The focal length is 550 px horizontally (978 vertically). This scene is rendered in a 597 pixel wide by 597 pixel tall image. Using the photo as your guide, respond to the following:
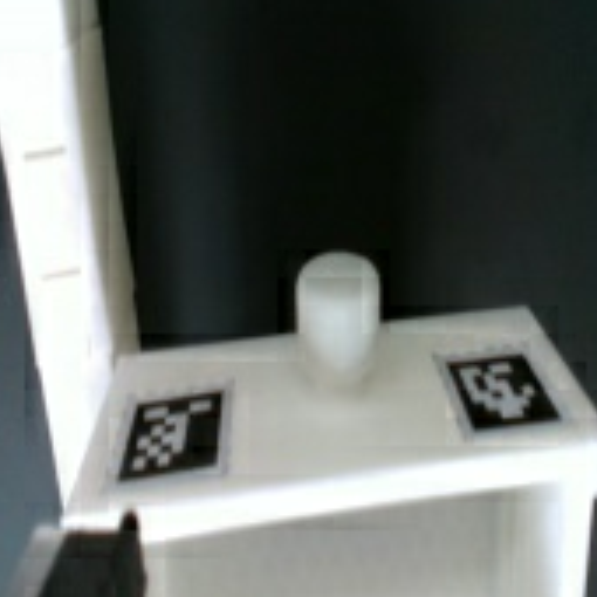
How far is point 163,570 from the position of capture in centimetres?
15.8

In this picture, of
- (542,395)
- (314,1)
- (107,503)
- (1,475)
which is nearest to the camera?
(107,503)

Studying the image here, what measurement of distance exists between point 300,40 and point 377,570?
9.7 centimetres

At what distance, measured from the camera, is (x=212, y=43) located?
180 millimetres

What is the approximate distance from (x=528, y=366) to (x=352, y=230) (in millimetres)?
78

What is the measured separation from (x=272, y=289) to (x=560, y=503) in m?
0.11

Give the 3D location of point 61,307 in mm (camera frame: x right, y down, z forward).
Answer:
(-67, 1, 165)

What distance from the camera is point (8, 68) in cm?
15.1

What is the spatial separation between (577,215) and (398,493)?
4.99 inches

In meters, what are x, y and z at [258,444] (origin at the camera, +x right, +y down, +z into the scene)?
(-0.009, 0.018, 0.121)

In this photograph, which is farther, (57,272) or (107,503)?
(57,272)

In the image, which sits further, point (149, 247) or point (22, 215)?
point (149, 247)

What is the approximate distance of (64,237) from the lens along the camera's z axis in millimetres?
161

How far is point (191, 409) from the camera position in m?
0.13

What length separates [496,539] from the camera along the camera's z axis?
160 millimetres

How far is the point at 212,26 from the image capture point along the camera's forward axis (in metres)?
0.18

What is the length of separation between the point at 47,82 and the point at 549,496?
13.9 centimetres

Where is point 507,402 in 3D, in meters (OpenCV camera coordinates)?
(0.047, 0.013, 0.123)

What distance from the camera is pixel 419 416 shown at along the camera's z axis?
4.80 inches

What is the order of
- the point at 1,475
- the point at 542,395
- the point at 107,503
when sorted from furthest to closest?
the point at 1,475, the point at 542,395, the point at 107,503

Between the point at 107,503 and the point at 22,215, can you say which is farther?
the point at 22,215

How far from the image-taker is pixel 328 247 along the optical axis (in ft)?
0.65

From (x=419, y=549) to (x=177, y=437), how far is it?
2.99 inches
